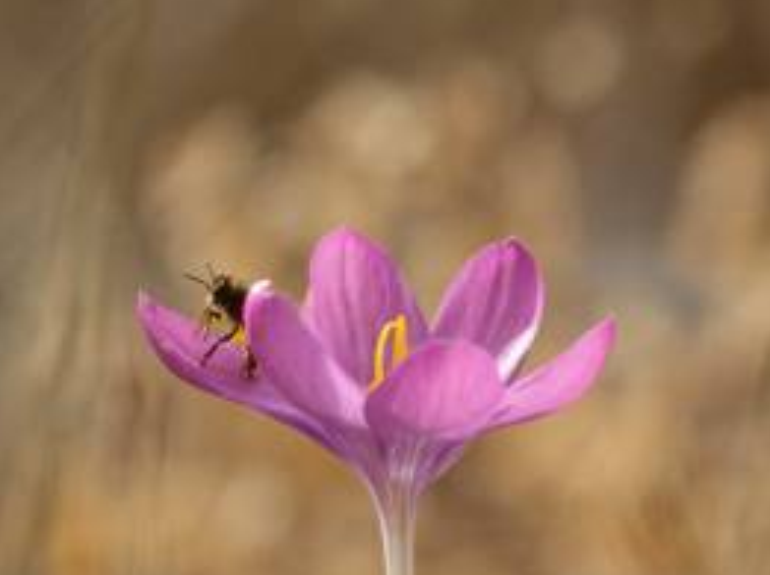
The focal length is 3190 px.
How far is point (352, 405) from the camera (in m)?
0.291
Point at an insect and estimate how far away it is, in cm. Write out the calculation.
Pixel: (225, 314)
Edge pixels: (207, 263), (249, 375)
Apparent size = √((249 - 207)² + (375 - 263)²) = 120 px
Physical size ≈ 1.2 cm
Depth = focal length × physical size / apparent size = 3190 × 1.2 / 120 = 31.9 cm
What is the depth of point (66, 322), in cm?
33.6
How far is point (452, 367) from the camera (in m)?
0.283
